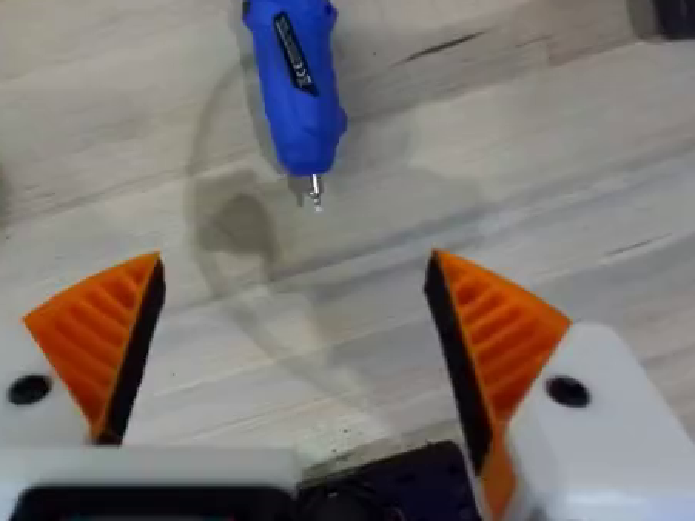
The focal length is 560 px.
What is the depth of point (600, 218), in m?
0.40
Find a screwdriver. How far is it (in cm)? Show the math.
Position in the image: (288, 11)
Opposite edges: (263, 92), (336, 85)
Size in the image = sqrt((336 - 263)^2 + (92 - 85)^2) = 73 px
Physical size: about 4.4 cm
Distance from the camera = focal length * physical size / size in the image = 560 * 4.4 / 73 = 33.8 cm
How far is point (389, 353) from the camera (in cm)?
40.8
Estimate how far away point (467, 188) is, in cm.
38.9
